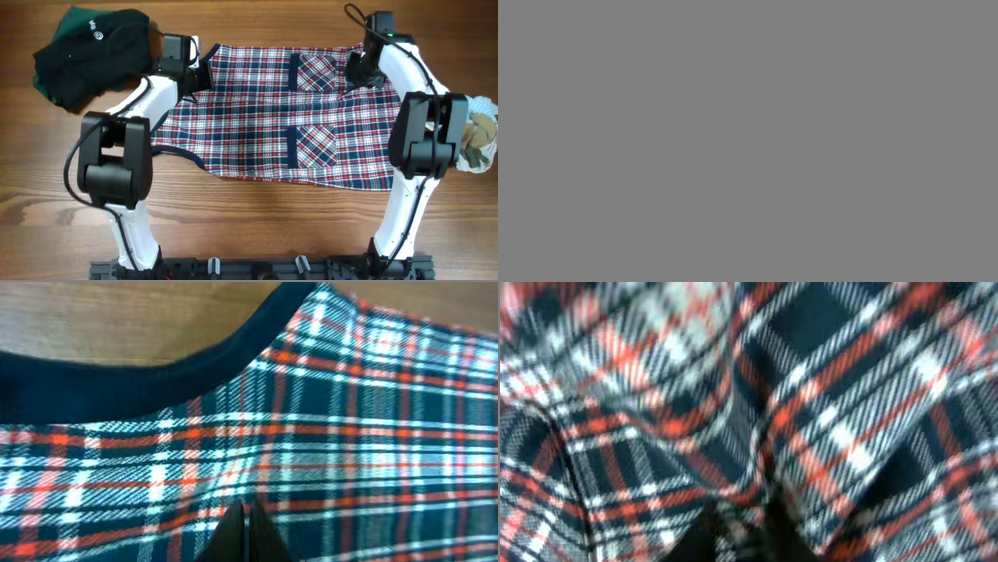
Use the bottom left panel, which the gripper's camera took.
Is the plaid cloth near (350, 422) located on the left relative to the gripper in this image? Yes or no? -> No.
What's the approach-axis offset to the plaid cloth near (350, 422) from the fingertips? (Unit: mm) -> Approximately 59 millimeters.
